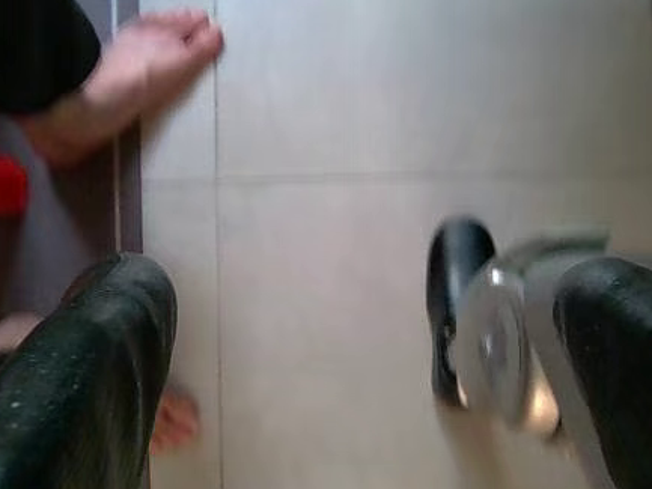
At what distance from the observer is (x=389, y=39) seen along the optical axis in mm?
623

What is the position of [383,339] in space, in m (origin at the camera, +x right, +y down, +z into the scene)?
(0.059, 0.098, 0.626)

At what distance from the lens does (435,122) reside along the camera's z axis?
2.040ft

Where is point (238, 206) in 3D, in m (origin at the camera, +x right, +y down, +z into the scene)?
(-0.092, -0.040, 0.640)

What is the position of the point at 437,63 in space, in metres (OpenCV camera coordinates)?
(0.113, -0.184, 0.619)

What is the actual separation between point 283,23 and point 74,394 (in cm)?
62.2

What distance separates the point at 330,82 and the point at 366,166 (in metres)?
0.10

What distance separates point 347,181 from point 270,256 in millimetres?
112

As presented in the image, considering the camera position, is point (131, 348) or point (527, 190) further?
point (527, 190)

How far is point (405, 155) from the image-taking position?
62.7 centimetres

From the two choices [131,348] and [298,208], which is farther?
[298,208]

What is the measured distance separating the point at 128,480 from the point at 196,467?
610 millimetres

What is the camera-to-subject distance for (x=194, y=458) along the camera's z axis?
0.64 meters

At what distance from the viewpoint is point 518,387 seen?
29.7 cm

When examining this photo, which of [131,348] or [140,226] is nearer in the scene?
[131,348]

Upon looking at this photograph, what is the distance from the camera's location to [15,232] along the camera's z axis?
0.61 metres

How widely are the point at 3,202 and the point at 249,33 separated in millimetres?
301

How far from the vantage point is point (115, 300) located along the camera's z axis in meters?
0.08

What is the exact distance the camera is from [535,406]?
0.969 feet

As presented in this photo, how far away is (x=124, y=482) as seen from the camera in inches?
3.03

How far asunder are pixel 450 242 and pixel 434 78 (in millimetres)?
168
